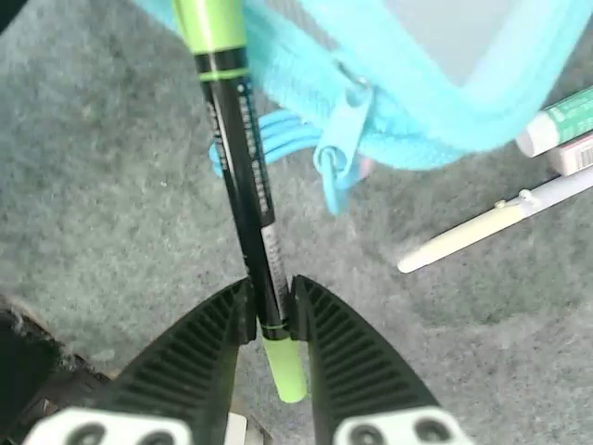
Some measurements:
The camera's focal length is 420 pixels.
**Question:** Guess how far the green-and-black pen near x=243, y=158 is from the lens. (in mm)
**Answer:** The distance between the lens and the green-and-black pen near x=243, y=158 is 105 mm.

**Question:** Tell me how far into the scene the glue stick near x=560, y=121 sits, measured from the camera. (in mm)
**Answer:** In this image, the depth of the glue stick near x=560, y=121 is roughly 210 mm.

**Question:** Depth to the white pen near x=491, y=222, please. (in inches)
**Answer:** Seen from the camera, the white pen near x=491, y=222 lies at a depth of 9.1 in.

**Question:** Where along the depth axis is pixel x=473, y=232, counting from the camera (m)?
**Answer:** Looking through the camera, pixel x=473, y=232 is about 0.233 m away.

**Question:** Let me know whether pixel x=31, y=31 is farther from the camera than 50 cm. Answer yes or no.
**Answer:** no

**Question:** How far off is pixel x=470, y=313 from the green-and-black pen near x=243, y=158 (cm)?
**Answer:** The estimated distance from pixel x=470, y=313 to the green-and-black pen near x=243, y=158 is 20.5 cm.

